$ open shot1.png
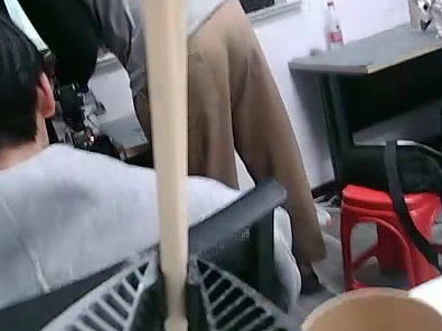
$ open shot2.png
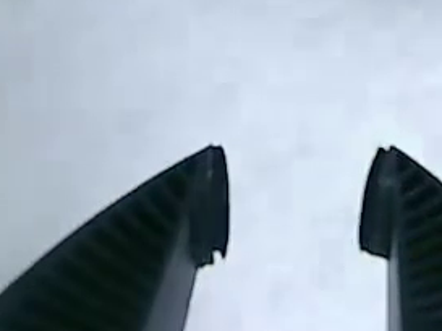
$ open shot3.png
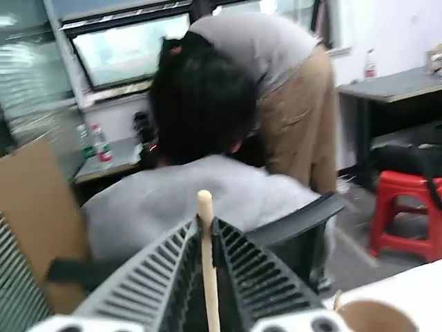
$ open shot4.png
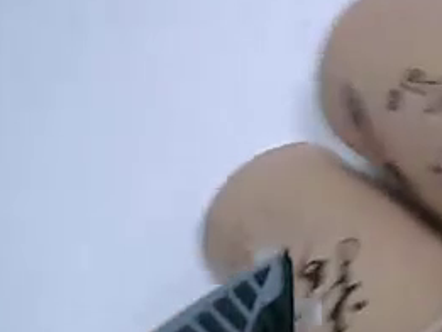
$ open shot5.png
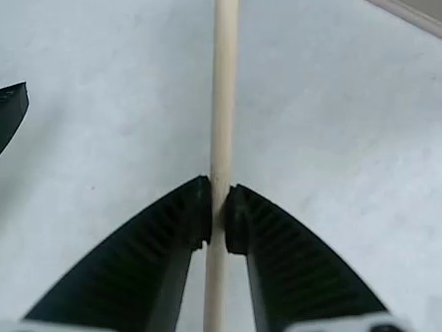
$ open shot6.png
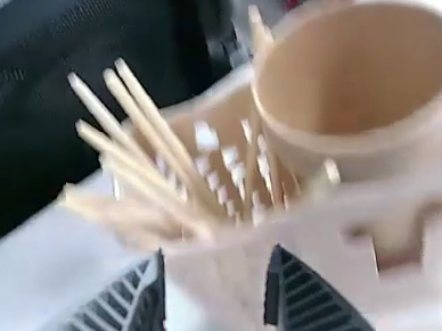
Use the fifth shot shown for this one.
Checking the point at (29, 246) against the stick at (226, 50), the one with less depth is the stick at (226, 50).
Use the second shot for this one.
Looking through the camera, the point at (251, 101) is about 0.28 meters away.
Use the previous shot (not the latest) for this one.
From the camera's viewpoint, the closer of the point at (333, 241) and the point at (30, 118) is the point at (333, 241).
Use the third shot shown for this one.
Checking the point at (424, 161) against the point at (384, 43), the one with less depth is the point at (424, 161).
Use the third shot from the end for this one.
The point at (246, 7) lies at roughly 0.32 meters from the camera.
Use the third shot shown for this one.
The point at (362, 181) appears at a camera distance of 2.35 meters.
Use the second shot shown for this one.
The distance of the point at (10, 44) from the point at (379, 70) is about 0.14 meters.
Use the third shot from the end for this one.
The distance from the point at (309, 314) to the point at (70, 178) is 0.21 meters.
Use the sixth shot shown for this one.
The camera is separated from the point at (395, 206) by 0.21 meters.
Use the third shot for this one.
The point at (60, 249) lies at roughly 1.19 meters from the camera.
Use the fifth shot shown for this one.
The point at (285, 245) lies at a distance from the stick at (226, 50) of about 0.06 meters.
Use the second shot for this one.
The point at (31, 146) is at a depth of 0.28 meters.
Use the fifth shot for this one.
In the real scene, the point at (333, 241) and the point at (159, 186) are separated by 0.10 meters, point to point.
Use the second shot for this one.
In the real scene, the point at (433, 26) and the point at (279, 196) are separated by 0.09 meters, point to point.
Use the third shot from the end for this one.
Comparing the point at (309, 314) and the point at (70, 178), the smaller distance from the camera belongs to the point at (309, 314).
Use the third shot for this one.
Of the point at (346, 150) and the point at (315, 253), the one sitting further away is the point at (346, 150).
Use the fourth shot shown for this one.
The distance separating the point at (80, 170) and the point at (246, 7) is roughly 0.11 meters.
